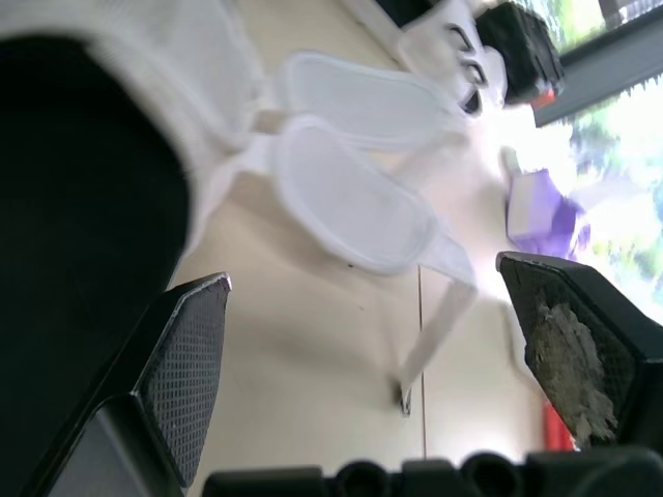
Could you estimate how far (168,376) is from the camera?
0.067 meters

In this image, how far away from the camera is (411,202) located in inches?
7.50

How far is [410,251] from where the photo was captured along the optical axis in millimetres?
182

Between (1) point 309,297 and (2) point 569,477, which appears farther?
(1) point 309,297

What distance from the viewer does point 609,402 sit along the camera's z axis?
6.3 cm

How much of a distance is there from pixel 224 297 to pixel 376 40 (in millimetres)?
375

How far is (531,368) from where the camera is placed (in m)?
0.086

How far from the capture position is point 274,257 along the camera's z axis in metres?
0.213

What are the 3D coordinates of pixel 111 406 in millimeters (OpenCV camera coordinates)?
(-31, 22, 57)

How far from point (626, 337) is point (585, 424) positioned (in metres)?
0.018

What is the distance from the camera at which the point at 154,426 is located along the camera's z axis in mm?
63

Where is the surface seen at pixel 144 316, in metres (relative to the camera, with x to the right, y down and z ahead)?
(-0.035, 0.012, 0.074)

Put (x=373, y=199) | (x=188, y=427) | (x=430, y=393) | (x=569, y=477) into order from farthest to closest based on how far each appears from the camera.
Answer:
(x=430, y=393)
(x=373, y=199)
(x=188, y=427)
(x=569, y=477)

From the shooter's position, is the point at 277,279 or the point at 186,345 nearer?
the point at 186,345

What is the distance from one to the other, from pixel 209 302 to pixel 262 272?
112 mm

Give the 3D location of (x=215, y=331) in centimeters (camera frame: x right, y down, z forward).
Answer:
(-2.8, 1.9, 9.5)

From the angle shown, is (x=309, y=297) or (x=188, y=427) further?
(x=309, y=297)

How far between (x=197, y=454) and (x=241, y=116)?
0.379 ft

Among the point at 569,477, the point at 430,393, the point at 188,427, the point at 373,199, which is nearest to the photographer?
the point at 569,477

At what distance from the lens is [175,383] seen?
0.230 feet

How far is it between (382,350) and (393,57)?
0.317 metres

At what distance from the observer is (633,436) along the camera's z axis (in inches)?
2.37

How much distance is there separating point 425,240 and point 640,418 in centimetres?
13.0
